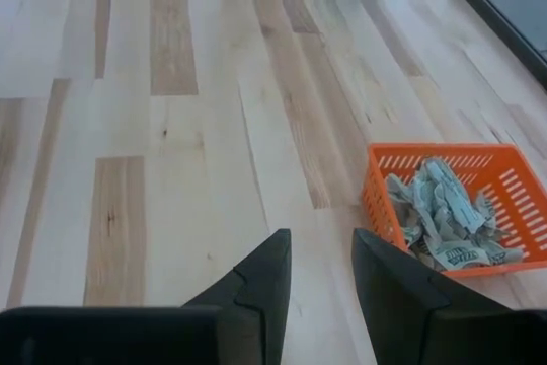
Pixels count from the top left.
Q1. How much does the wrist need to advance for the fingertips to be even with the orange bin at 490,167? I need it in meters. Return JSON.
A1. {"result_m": 0.20}

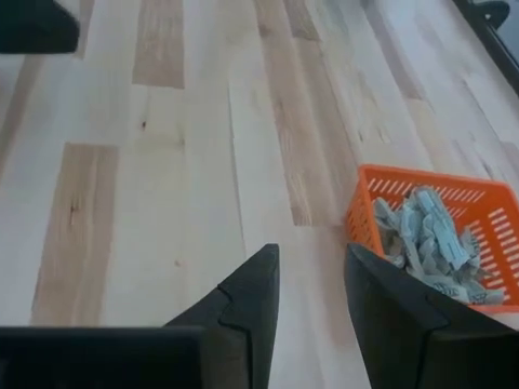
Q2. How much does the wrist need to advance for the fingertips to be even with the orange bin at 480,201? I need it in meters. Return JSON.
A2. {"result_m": 0.20}

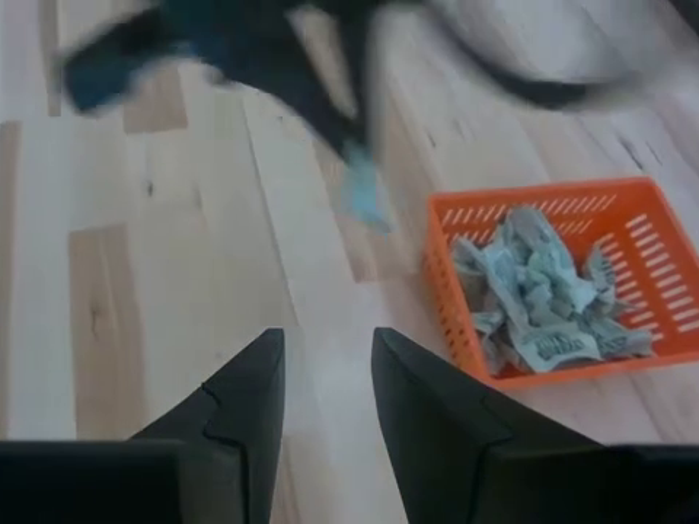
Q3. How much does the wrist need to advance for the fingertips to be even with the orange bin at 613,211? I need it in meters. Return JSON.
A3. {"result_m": 0.21}

